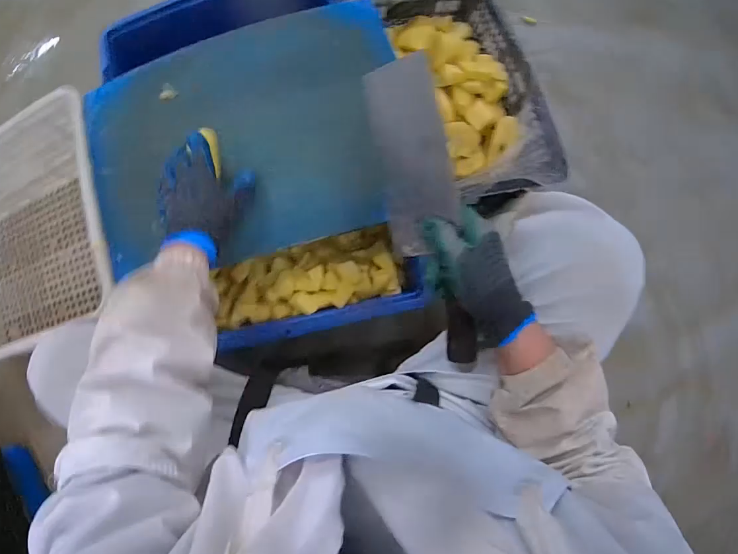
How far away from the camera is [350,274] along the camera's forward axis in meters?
0.563

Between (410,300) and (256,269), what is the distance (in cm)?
23.0

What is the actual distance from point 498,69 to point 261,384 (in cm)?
66.5

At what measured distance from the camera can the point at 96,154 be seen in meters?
0.482

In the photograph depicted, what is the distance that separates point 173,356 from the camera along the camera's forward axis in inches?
11.23

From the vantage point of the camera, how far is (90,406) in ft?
0.756

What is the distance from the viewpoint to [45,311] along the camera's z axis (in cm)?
73.2

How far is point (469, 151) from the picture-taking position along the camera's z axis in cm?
70.4

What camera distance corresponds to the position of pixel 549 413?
1.040 ft

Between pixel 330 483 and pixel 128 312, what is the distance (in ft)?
0.707

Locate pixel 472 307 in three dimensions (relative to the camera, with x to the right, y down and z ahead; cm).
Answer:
(9.6, 2.6, 36.8)

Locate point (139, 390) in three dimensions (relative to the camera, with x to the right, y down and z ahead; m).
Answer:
(-0.161, 0.079, 0.248)

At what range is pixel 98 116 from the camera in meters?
0.480

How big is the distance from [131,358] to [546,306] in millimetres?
364

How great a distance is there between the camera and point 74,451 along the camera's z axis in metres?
0.211

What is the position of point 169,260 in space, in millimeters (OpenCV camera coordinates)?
(-185, -19, 348)

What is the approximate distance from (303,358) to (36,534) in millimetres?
388
